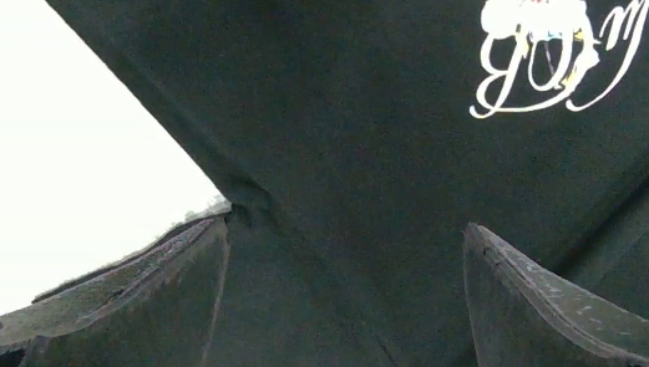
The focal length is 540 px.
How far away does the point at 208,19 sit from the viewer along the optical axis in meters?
0.221

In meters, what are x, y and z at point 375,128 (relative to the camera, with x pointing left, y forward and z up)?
(-0.023, 0.241, 0.025)

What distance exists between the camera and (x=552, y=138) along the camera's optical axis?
0.823 ft

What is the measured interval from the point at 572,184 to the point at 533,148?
0.098 ft

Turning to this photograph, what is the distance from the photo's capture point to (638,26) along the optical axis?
0.237 m

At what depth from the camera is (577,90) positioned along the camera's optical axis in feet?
0.798

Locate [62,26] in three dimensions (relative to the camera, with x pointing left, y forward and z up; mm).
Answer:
(105, 222, 63)

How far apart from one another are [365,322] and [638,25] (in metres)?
0.197

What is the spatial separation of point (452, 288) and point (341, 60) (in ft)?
0.429

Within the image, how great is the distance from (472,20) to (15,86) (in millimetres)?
195

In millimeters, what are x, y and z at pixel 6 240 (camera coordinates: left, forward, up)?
(143, 253, -26)

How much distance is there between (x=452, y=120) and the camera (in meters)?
0.243

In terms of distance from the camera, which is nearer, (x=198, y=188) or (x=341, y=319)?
(x=198, y=188)

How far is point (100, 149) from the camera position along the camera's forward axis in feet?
0.793

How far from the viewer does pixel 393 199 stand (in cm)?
25.4

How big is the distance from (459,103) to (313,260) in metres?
0.102

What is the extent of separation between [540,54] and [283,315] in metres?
0.177

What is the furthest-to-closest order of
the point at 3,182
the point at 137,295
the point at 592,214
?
the point at 592,214 → the point at 3,182 → the point at 137,295

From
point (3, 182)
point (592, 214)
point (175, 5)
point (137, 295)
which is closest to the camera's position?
point (137, 295)

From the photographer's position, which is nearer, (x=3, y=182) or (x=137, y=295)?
(x=137, y=295)

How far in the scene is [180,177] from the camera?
248 millimetres

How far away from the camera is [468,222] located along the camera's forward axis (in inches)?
10.22

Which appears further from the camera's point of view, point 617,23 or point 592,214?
point 592,214
